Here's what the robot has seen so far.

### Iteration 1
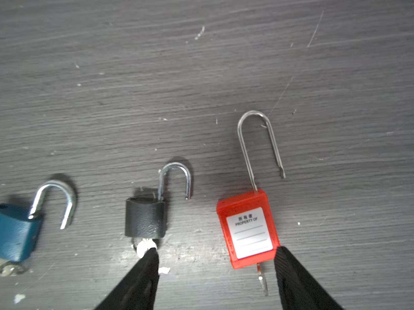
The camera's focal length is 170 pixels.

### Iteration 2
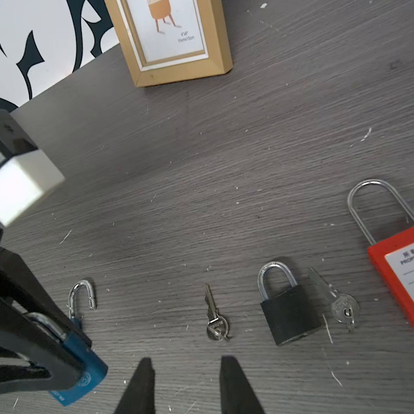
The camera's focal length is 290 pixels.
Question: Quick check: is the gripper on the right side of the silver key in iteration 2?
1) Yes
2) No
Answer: 2

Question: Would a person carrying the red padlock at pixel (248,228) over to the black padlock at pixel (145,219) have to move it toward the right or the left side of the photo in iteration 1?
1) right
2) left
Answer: 2

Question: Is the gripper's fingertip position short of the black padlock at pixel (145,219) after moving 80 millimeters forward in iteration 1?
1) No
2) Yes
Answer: 1

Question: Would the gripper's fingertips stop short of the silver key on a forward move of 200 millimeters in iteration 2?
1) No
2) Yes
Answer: 1

